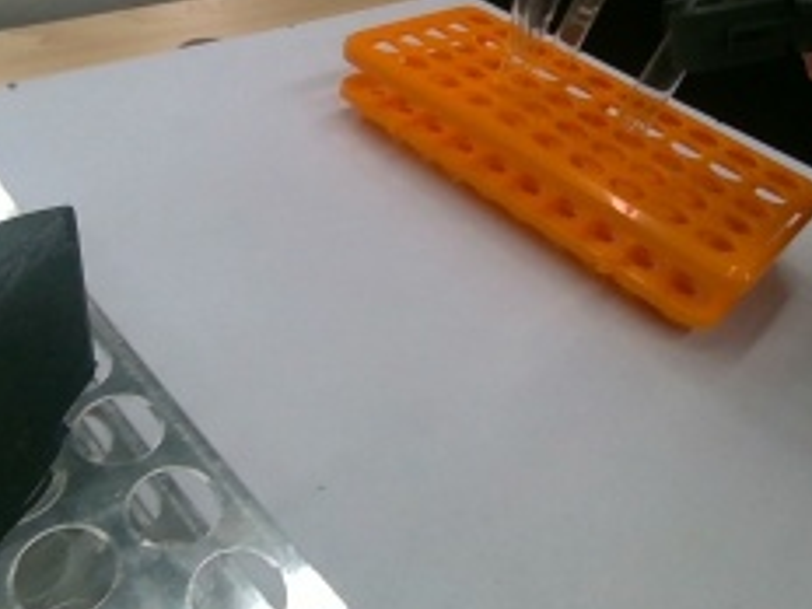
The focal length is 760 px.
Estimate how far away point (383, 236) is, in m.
0.368
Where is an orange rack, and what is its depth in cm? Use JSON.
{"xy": [638, 187], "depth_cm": 35.6}
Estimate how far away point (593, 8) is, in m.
0.401
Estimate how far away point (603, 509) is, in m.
0.268
